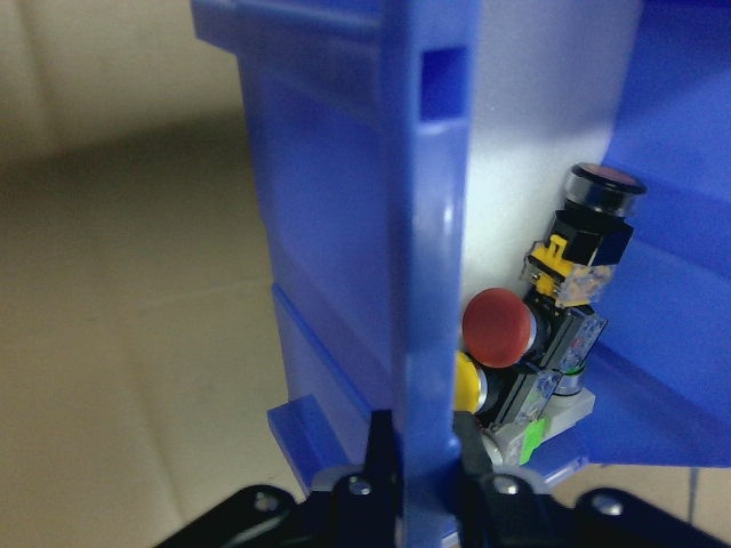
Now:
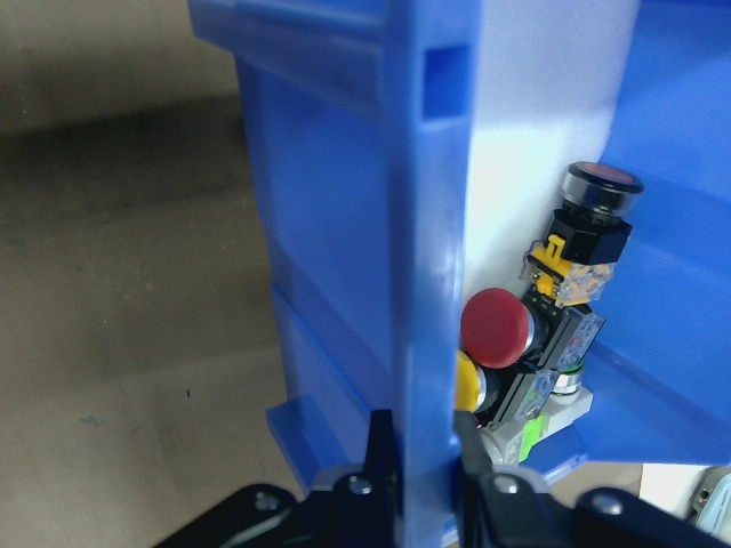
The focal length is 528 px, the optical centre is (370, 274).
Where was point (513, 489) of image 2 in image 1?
on the gripper
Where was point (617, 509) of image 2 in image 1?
on the gripper
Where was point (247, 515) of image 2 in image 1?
on the gripper
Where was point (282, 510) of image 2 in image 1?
on the gripper
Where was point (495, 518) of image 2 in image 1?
on the gripper
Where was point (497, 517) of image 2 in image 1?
on the gripper
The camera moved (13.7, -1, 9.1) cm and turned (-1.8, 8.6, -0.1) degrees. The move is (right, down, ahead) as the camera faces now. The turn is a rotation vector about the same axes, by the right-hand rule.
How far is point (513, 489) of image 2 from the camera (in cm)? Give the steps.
Match in image 1: it moves with the camera, so can't triangulate
Depth by eye ≈ 11.5 cm
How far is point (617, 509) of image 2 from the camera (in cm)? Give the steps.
Match in image 1: it moves with the camera, so can't triangulate
Depth by eye ≈ 10.3 cm
